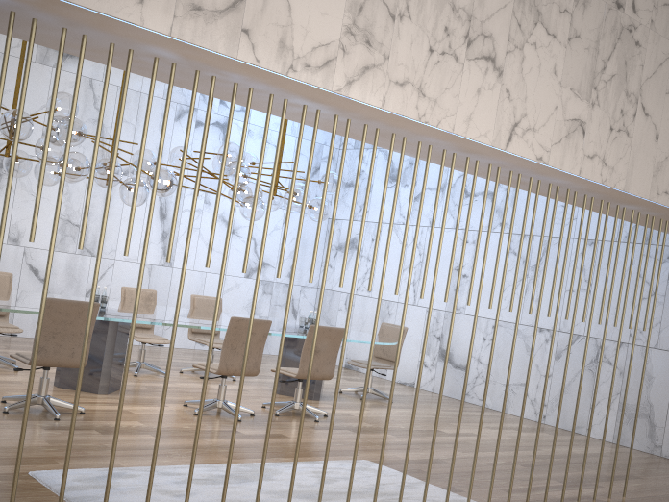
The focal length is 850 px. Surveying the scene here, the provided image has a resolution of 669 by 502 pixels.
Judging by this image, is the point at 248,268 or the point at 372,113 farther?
the point at 248,268

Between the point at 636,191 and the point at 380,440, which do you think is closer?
the point at 636,191

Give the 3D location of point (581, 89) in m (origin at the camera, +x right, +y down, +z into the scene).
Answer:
(1.73, -1.13, 6.08)

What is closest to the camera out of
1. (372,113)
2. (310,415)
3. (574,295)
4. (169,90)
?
(169,90)

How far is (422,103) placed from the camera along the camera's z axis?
504 centimetres

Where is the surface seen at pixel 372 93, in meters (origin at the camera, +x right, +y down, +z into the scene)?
(0.21, -0.87, 4.77)

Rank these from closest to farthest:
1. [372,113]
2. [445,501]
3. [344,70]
[344,70] → [372,113] → [445,501]

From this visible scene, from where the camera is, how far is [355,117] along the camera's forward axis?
5233 millimetres

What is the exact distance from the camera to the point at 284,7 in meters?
4.33

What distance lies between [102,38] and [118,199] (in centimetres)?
856

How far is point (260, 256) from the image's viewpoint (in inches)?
185

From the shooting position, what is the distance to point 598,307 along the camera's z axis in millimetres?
11048

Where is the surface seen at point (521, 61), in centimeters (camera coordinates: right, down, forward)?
(121, -123, 561)

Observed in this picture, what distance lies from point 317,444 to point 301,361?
1.28 m

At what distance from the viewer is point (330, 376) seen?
9.00m

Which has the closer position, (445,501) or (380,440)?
(445,501)

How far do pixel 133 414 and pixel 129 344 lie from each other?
3.65 metres

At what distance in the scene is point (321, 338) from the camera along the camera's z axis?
28.9 ft

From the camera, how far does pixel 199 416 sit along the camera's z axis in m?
4.51

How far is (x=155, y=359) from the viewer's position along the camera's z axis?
11.6 meters

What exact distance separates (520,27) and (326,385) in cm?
717

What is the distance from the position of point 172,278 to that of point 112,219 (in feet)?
4.49

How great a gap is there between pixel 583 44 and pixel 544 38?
46cm
